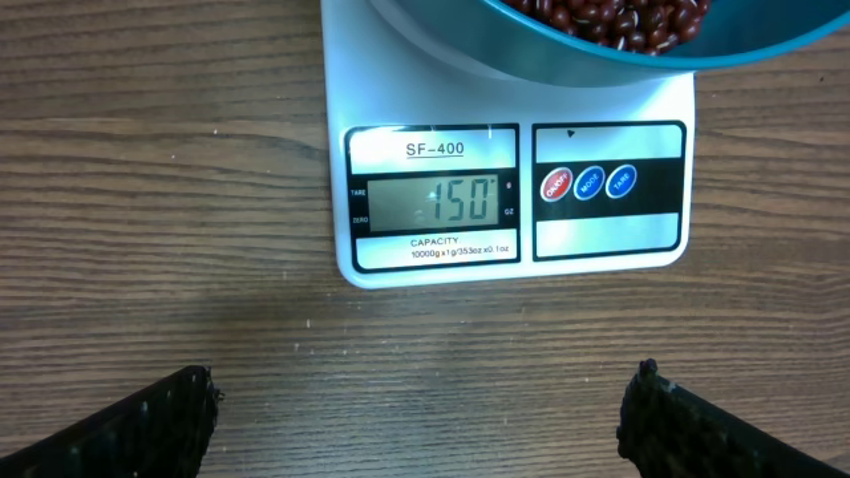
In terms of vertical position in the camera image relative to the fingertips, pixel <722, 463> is further down.
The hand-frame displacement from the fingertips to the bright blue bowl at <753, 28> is 93mm to the right, 73mm up and 64mm forward.
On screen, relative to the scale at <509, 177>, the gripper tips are lower.
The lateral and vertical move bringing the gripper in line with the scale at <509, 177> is 34mm to the right and 19mm up.
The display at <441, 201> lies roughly 90mm from the fingertips.
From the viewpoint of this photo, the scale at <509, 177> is 173mm away.
